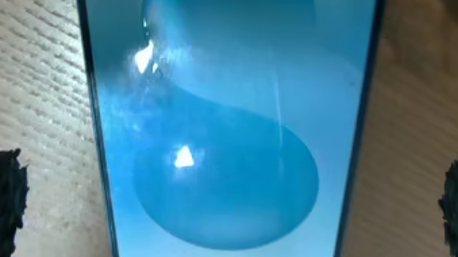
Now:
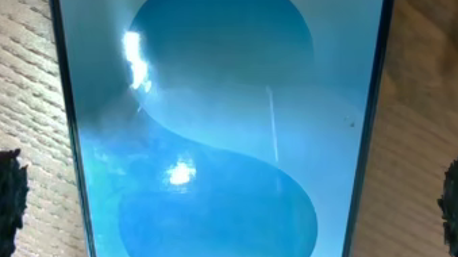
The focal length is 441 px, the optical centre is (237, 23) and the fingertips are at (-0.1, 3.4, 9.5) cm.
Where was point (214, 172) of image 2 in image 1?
[223, 129]
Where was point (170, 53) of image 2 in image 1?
[185, 15]
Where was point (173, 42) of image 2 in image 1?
[188, 4]
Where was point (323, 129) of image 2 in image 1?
[325, 88]
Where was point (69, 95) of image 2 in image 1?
[89, 54]
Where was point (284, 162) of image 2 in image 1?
[288, 120]
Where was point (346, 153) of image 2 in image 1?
[346, 111]
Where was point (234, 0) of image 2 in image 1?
out of view
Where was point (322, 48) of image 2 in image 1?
[324, 12]
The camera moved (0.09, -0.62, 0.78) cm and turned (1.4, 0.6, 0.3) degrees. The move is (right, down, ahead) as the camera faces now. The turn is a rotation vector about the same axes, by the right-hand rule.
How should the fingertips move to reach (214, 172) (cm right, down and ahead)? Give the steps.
Same point in image 1: (223, 129)
Lens distortion: small
Without the rotation = (223, 129) rotated by (-1.4, -0.6, -0.3) degrees = (219, 141)
Shift in y = 141 - 172 = -31 px
Pixels from centre = 141 - 23 = 118 px
Depth = (focal length * move down - pixels from centre * move ahead) / shift = (441 * (-0.62) - 118 * 0.78) / (-31) = (-273.42 - 92.04) / (-31) = -365.46 / (-31) = 11.8 cm
Right of the camera = (x - centre x) * depth / focal length = (214 - 237) * 11.8 / 441 = -0.6 cm
Down from the camera = (y - centre y) * depth / focal length = (172 - 23) * 11.8 / 441 = 4.0 cm
Offset = (right, down, depth) - fingertips = (-0.6, 4.0, 11.8) - (-0.1, 3.4, 9.5) = (-0.5, 0.6, 2.3) cm
Would the fingertips close on that exact spot? no
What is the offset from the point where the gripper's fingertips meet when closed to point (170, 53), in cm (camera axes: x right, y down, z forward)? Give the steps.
Same point in image 1: (185, 15)
Lens distortion: small
Without the rotation = (185, 15) rotated by (-1.4, -0.6, -0.3) degrees = (180, 26)
Shift in y = 26 - 53 = -27 px
Pixels from centre = 26 - 23 = 3 px
Depth = (focal length * move down - pixels from centre * move ahead) / shift = (441 * (-0.62) - 3 * 0.78) / (-27) = (-273.42 - 2.34) / (-27) = -275.76 / (-27) = 10.2 cm
Right of the camera = (x - centre x) * depth / focal length = (170 - 237) * 10.2 / 441 = -1.5 cm
Down from the camera = (y - centre y) * depth / focal length = (53 - 23) * 10.2 / 441 = 0.7 cm
Offset = (right, down, depth) - fingertips = (-1.5, 0.7, 10.2) - (-0.1, 3.4, 9.5) = (-1.4, -2.7, 0.7) cm
Would the fingertips close on that exact spot? no
